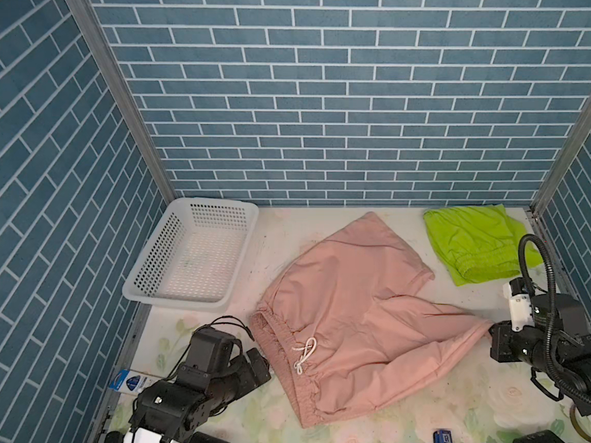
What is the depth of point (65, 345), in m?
0.769
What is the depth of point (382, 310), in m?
0.965
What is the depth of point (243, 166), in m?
1.162
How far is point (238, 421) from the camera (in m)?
0.827
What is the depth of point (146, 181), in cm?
112.0
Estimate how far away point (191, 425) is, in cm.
51.4
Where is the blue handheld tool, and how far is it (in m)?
(443, 441), 0.765 m
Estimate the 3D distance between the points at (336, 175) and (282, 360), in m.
0.580
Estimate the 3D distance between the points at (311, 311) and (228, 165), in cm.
53.2
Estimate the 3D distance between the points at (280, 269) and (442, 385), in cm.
52.8
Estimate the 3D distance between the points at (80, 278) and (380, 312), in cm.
68.6
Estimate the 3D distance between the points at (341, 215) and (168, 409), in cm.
83.9
